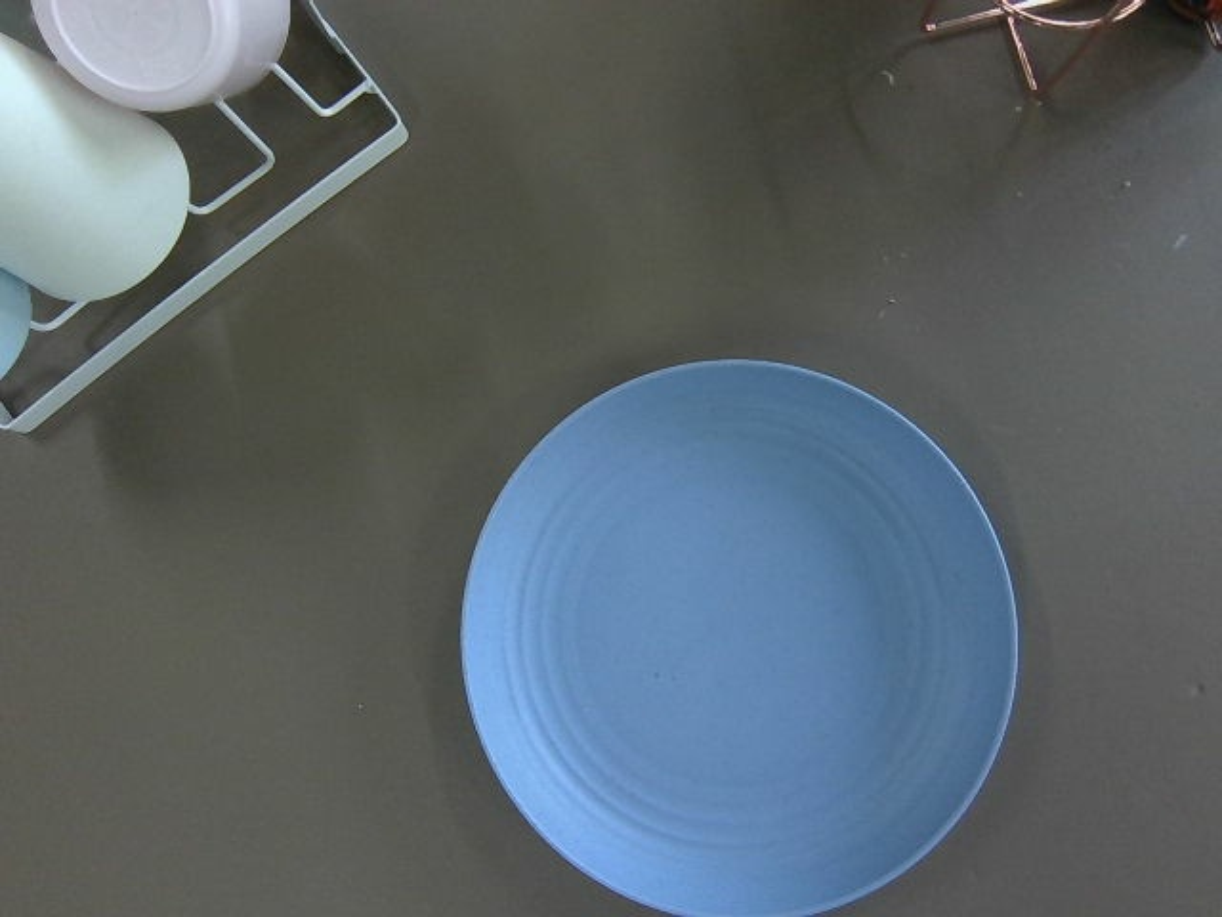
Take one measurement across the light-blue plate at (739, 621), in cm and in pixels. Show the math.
Physical size ~ 22.7 cm
Edge pixels: (463, 639), (1016, 639)
Size in the image = 1016 - 463 = 553 px
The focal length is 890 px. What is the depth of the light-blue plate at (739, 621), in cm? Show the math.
Depth = focal length * physical size / size in the image = 890 * 22.7 / 553 = 36.5 cm
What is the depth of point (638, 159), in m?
0.413
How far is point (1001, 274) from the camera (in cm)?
40.1
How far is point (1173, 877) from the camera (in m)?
0.370
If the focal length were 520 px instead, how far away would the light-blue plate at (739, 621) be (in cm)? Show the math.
Depth = focal length * physical size / size in the image = 520 * 22.7 / 553 = 21.3 cm
